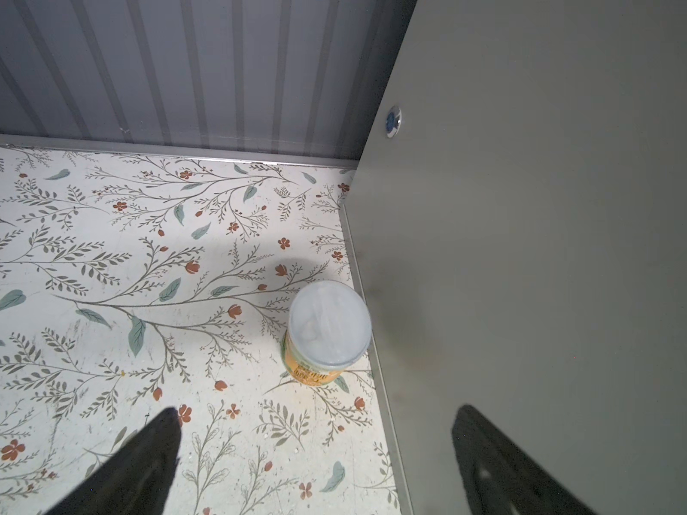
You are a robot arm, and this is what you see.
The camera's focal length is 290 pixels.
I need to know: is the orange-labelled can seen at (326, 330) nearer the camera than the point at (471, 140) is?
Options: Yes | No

No

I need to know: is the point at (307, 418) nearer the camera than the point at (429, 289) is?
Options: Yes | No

No

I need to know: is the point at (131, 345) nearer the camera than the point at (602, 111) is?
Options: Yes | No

No

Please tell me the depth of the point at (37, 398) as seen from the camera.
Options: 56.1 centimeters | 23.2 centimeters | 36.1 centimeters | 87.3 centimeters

23.2 centimeters

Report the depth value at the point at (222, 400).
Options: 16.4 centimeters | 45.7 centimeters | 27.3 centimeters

27.3 centimeters

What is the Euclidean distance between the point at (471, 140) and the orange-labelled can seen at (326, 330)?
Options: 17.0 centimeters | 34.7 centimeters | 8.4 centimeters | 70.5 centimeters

17.0 centimeters

